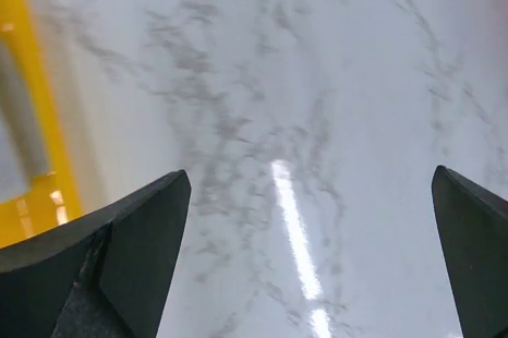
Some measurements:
How far must the arm move sideways so the gripper is aligned with the yellow tray seen at <34, 80> (millimetres)? Count right as positive.
-194

Is the yellow tray seen at <34, 80> beyond where the jaws end up after a 300 millimetres advance along their pointing direction?
No.

